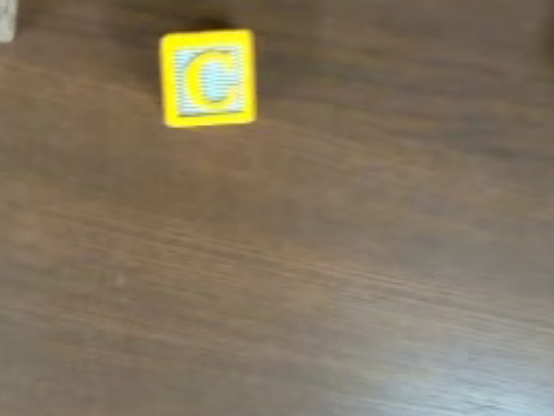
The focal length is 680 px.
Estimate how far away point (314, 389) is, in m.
0.289
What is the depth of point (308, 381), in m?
0.288
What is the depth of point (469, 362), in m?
0.286
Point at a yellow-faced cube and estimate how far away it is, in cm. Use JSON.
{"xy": [208, 59], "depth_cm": 22.2}
